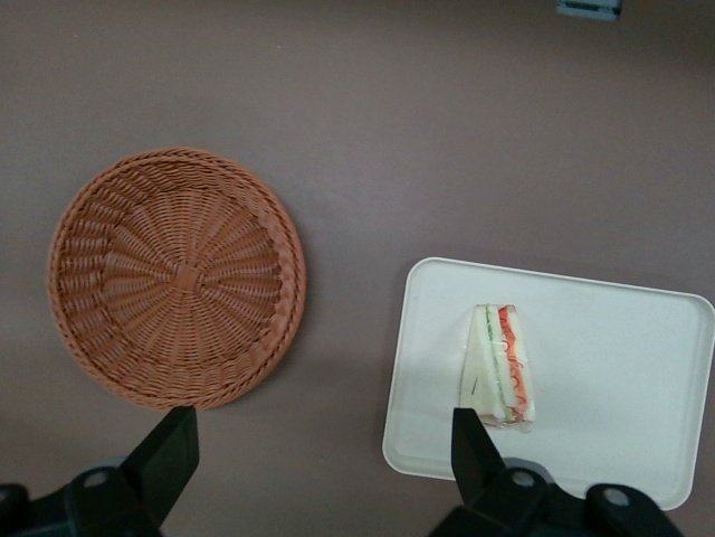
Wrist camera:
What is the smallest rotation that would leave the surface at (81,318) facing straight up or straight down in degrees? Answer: 54
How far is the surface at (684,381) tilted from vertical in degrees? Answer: 89
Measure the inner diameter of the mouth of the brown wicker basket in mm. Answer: 275
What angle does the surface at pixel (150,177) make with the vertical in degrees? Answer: 33
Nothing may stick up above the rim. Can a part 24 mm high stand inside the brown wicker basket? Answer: yes
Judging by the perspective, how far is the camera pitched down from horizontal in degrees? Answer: 88
